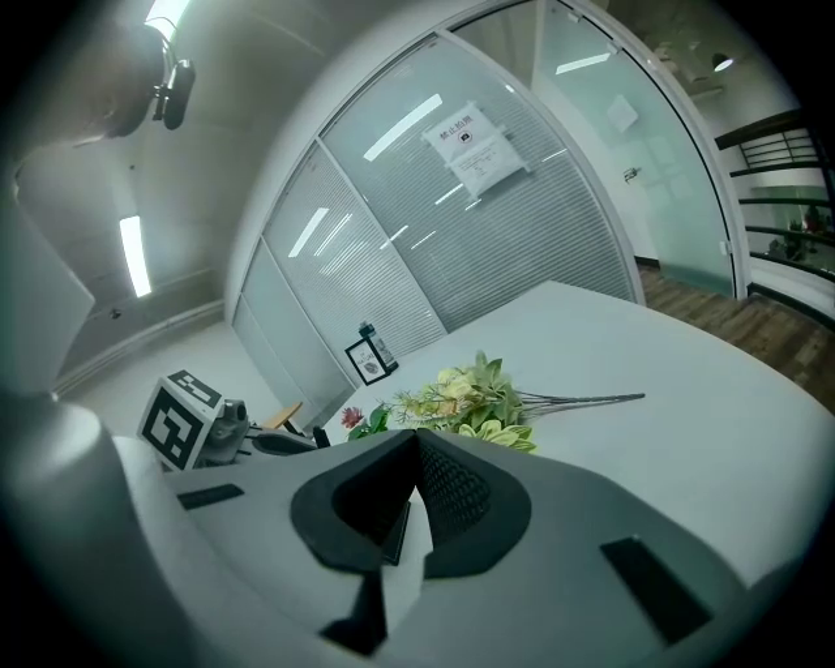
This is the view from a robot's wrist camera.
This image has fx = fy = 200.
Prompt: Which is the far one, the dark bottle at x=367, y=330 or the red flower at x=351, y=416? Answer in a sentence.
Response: Between the dark bottle at x=367, y=330 and the red flower at x=351, y=416, the object deeper in the scene is the dark bottle.

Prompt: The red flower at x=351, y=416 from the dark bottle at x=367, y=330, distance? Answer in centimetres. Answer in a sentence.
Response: The actual distance between the red flower at x=351, y=416 and the dark bottle at x=367, y=330 is close to 47.9 centimeters.

